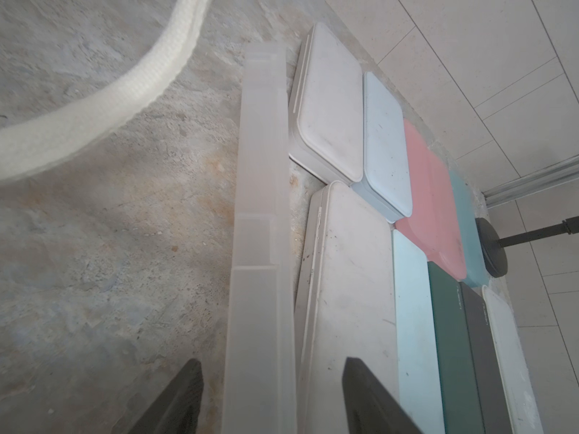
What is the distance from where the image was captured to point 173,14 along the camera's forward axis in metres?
0.204

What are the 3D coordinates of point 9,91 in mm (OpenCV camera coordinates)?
(-142, -59, 116)

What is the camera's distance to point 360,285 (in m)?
0.195

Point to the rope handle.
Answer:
(48, 123)

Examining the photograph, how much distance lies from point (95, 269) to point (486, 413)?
365 millimetres

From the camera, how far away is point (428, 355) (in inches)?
8.85

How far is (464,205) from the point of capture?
0.481m

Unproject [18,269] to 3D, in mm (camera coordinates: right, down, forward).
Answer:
(-118, 21, 97)

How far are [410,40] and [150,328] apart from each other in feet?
1.923

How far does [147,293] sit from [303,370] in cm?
9.7

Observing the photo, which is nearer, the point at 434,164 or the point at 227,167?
the point at 227,167

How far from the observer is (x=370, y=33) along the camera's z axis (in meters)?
0.476

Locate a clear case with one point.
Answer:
(262, 188)

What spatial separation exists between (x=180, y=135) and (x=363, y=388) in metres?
0.171

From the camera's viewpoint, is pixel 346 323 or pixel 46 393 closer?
pixel 46 393

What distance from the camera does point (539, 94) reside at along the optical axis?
1.746ft

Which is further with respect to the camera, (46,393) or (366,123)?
(366,123)

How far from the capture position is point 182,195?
154mm

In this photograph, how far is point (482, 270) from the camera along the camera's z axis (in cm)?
41.9
